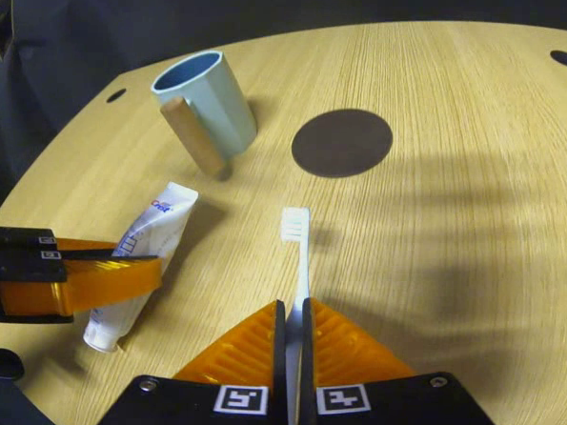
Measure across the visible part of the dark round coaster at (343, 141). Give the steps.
Real size: about 9.1 cm
Opposite edges: (291, 147), (392, 139)
Size in the image = sqrt((392 - 291)^2 + (147 - 139)^2) = 101 px
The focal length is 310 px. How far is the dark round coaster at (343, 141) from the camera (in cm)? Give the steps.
Distance = focal length * real size / size in the image = 310 * 9.1 / 101 = 27.9 cm
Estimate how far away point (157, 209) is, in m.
0.204
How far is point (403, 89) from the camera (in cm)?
29.3
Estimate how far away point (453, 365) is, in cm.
12.1
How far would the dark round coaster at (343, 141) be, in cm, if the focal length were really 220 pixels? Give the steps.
Distance = focal length * real size / size in the image = 220 * 9.1 / 101 = 19.8 cm
